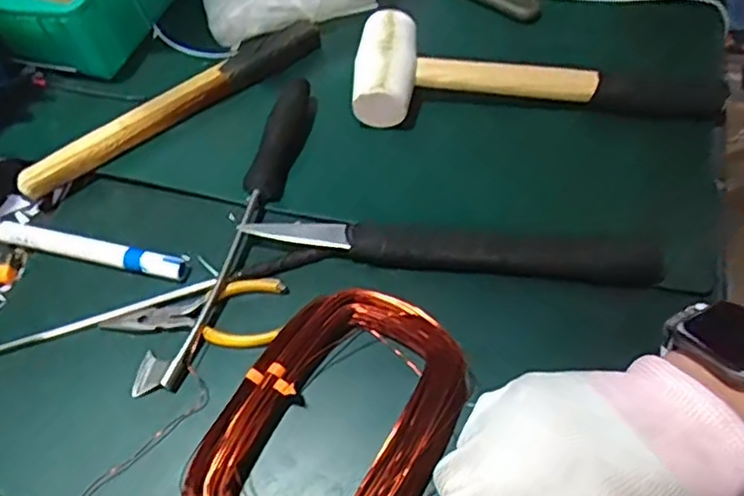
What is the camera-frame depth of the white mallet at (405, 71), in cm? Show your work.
Edge pixels: (352, 88), (728, 88)
Physical span parallel to the image plane ≈ 27.4 cm
Span in the image = 728 − 352 = 376 px
Focal length ≈ 640 px
Distance = focal length × physical span / span in the image = 640 × 27.4 / 376 = 46.6 cm
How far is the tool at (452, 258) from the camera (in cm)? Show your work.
Edge pixels: (240, 231), (663, 261)
Physical span parallel to the image plane ≈ 27.2 cm
Span in the image = √((663 − 240)² + (261 − 231)²) = 424 px
Distance = focal length × physical span / span in the image = 640 × 27.2 / 424 = 41.1 cm
